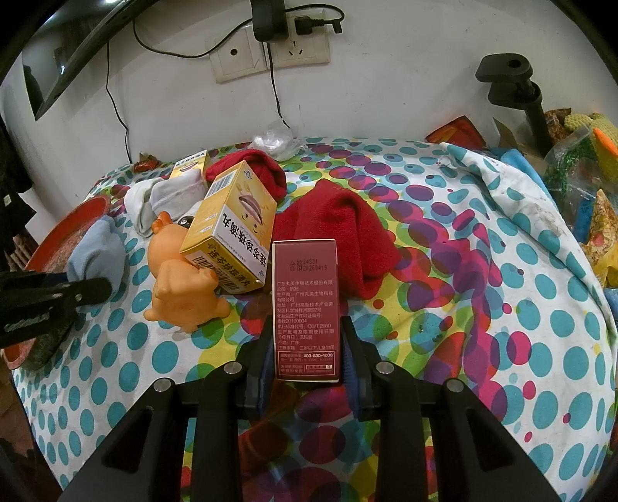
**Question:** I'm wondering how far pixel (365, 204) is from pixel (203, 226). (in cm) Answer in JSON.
**Answer:** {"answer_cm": 9}

**Question:** For this image, determine the depth of pixel (203, 226). (in cm) Answer in JSON.
**Answer:** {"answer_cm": 13}

**Question:** Give the depth of pixel (176, 328) relative to the camera. (in cm) Answer in JSON.
**Answer:** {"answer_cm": 15}

**Question:** What is the distance between the camera and pixel (182, 179)? (in cm) Answer in JSON.
**Answer:** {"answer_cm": 20}

**Question:** Tell me which of pixel (245, 205) and pixel (282, 58) sits nearer to the lens. Answer in JSON.
**Answer:** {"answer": "pixel (245, 205)"}

